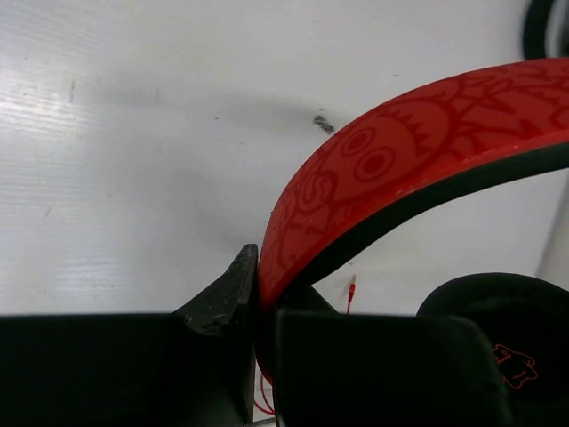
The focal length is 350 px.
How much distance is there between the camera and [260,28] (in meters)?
0.326

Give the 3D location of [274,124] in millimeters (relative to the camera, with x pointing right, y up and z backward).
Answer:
(-11, 95, -357)

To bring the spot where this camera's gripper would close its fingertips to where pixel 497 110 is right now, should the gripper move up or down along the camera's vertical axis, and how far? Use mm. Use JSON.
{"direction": "up", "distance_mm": 39}

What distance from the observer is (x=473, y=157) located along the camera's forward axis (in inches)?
2.58

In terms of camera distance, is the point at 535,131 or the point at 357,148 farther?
the point at 357,148

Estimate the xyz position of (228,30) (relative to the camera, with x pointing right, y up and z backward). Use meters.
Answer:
(-0.051, 0.168, -0.314)

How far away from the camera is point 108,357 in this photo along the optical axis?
0.031 metres

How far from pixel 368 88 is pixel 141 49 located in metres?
0.241

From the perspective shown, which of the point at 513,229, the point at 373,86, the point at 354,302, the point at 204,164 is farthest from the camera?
the point at 513,229

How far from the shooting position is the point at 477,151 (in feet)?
0.216

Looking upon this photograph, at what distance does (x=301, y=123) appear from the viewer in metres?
0.371

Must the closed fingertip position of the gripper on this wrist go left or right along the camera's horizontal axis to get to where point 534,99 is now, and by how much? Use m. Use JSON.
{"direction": "right", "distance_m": 0.057}

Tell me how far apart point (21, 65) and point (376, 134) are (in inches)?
11.47

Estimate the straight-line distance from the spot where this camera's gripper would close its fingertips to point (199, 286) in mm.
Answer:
241

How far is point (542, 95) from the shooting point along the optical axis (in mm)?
70

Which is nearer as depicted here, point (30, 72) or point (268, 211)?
point (30, 72)

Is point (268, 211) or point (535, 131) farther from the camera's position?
point (268, 211)

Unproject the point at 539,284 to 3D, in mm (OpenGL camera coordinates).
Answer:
(126, -33, -170)

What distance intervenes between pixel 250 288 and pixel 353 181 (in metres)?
0.041

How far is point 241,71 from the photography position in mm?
329

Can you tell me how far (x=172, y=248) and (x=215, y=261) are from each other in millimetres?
47

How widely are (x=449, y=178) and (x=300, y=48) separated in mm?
325

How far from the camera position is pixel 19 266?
0.289 metres

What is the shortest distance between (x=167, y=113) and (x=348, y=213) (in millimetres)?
278

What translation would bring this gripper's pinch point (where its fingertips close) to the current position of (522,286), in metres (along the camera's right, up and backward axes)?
(0.124, -0.018, -0.022)

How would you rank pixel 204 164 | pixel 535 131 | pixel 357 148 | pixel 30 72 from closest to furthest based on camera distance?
pixel 535 131 → pixel 357 148 → pixel 30 72 → pixel 204 164

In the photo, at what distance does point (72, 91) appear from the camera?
274mm
